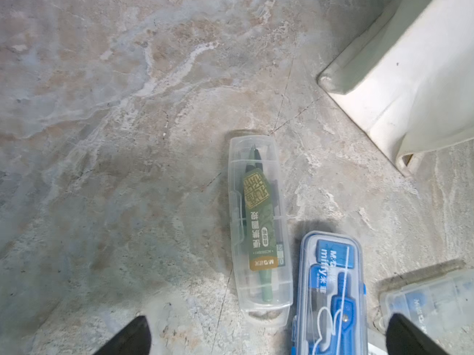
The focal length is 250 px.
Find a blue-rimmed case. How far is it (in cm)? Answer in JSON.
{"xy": [330, 336], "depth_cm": 17.5}
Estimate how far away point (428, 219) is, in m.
0.271
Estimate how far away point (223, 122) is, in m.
0.218
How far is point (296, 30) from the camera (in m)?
0.276
